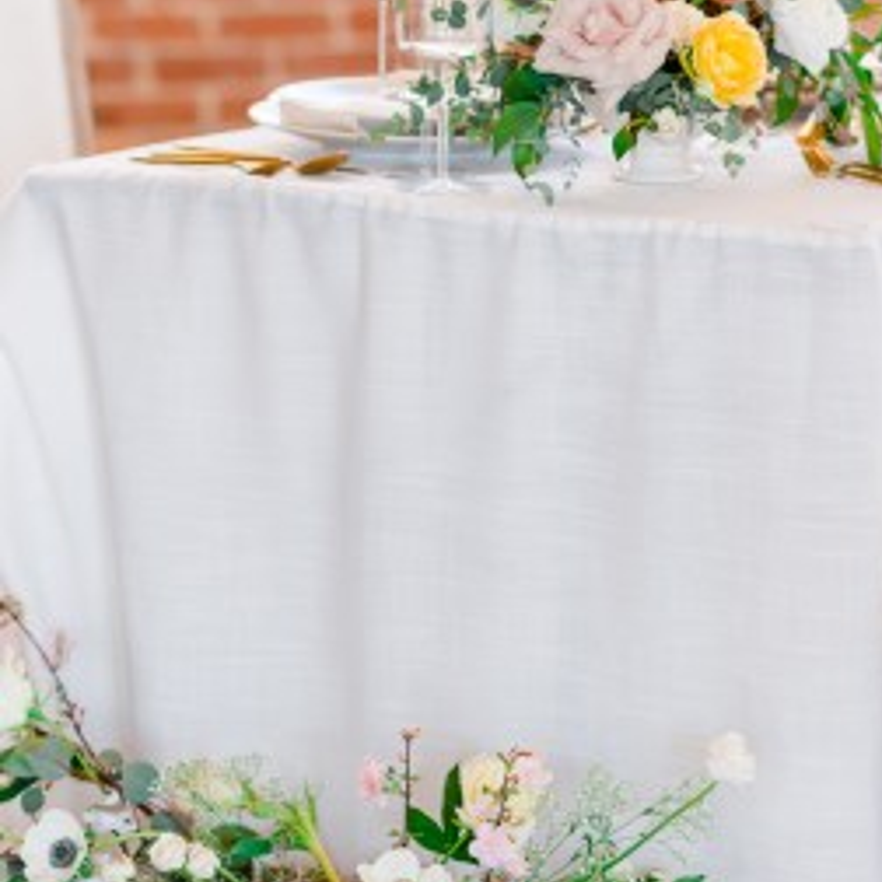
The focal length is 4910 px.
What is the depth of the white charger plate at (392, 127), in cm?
439.8
